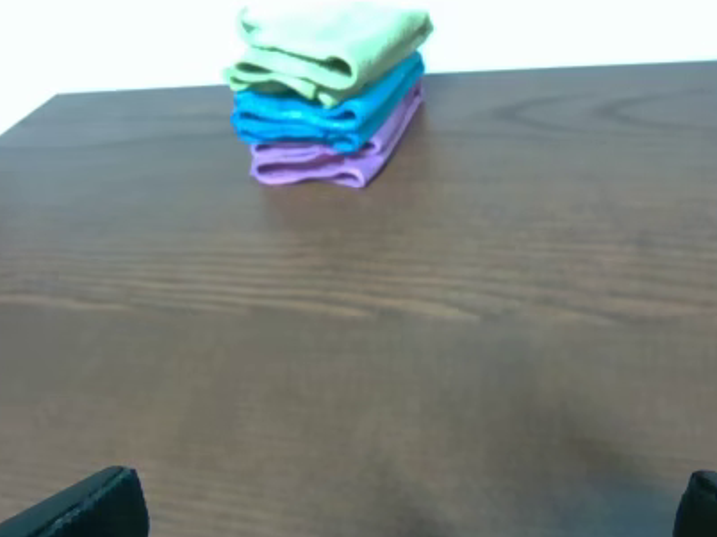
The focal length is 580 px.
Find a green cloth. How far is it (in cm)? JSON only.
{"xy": [323, 50], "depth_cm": 40.1}
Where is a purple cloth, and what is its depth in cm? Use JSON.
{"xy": [288, 163], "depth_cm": 45.0}
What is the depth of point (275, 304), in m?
0.354
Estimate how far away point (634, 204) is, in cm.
38.8
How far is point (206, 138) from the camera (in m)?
0.538
